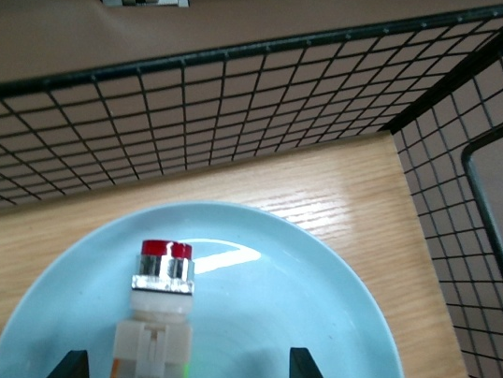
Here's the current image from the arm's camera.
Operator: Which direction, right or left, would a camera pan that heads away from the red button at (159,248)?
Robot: right
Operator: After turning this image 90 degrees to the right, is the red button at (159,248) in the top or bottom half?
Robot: top
